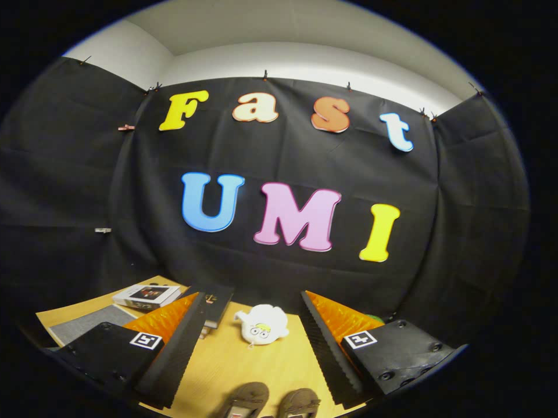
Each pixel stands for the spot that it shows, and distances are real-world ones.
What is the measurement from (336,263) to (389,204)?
0.41 m

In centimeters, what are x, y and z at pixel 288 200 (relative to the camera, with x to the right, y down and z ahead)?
(4.3, -4.6, 84.3)

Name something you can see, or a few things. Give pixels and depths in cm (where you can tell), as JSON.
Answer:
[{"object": "wooden table", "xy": [223, 371]}, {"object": "white plush toy", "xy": [261, 325], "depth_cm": 48.2}, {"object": "grey mat", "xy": [83, 324]}, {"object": "dark flat box", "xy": [214, 305], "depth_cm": 52.2}, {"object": "white flat box", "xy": [147, 296], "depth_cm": 48.9}]

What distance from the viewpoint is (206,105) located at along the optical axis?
2.964ft

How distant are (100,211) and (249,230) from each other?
94.6 centimetres

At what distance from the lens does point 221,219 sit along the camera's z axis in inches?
33.93

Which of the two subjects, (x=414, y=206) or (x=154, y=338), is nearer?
(x=154, y=338)

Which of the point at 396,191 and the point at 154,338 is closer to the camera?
the point at 154,338

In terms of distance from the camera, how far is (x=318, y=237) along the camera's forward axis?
32.49 inches

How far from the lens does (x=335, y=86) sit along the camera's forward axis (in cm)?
86.0

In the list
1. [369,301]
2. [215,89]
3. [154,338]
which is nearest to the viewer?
[154,338]

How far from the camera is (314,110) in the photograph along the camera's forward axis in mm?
860

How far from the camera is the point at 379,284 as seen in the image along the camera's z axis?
79.3 centimetres

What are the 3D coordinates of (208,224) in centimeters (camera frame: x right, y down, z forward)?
(-33.3, 8.7, 86.5)

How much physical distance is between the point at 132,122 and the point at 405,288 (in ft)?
6.93

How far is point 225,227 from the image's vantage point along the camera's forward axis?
858 mm

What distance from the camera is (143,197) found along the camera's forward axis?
0.88 m

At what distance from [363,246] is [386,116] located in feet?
2.70
